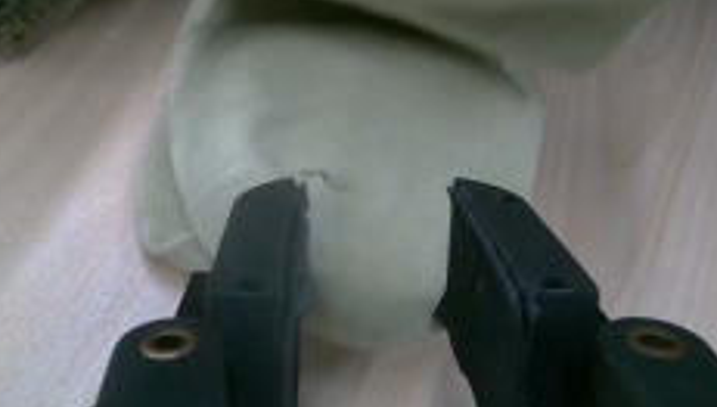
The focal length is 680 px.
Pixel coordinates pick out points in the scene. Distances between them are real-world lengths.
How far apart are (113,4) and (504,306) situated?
0.380ft

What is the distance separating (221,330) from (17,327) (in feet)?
0.20

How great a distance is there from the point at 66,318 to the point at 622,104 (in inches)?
5.36

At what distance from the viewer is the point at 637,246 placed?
15.0 cm

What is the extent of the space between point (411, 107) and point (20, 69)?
8.2cm

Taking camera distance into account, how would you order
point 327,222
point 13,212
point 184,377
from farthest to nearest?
point 13,212
point 327,222
point 184,377

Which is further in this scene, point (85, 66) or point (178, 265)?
point (85, 66)

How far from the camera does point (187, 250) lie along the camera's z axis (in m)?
0.11

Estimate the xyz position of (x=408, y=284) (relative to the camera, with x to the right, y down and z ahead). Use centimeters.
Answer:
(0.7, 1.1, 9.7)

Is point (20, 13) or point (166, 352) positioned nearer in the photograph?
point (166, 352)

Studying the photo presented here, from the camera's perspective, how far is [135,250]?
120 millimetres

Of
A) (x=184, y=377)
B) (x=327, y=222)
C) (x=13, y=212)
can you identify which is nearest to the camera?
(x=184, y=377)

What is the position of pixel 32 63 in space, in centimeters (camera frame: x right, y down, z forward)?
(-6.8, -2.9, 13.6)

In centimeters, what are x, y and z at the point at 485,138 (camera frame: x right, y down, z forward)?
(2.2, -1.1, 11.8)

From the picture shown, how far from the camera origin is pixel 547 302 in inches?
2.83

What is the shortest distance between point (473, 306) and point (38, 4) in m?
0.11

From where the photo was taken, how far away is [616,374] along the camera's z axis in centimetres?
6.7

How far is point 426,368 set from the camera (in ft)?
0.41

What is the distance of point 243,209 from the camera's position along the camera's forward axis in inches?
3.45

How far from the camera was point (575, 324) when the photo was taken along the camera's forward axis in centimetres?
7.3

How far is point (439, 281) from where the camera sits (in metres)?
0.10

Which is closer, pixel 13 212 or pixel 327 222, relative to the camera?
pixel 327 222

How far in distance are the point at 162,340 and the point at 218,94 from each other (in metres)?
0.06
